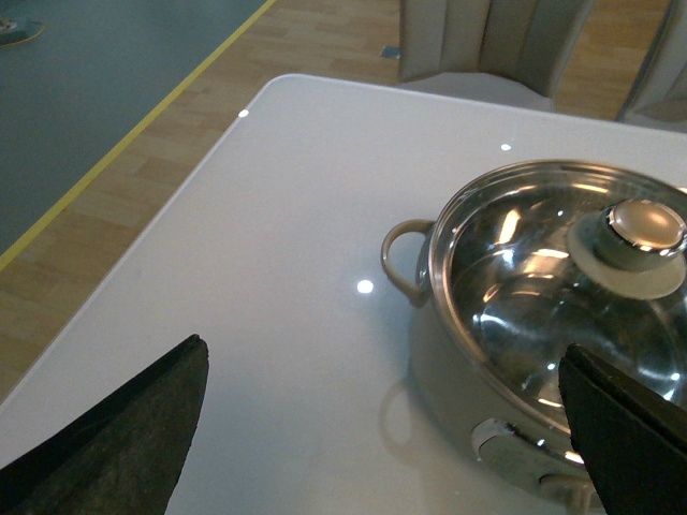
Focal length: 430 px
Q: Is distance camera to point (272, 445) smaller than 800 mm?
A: yes
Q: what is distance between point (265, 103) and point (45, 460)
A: approx 722 mm
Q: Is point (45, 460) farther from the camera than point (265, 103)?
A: no
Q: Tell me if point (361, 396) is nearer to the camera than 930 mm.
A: yes
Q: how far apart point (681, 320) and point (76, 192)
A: 1955 mm or so.
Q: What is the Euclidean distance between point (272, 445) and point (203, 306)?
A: roughly 172 mm
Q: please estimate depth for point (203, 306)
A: 471 mm, roughly.
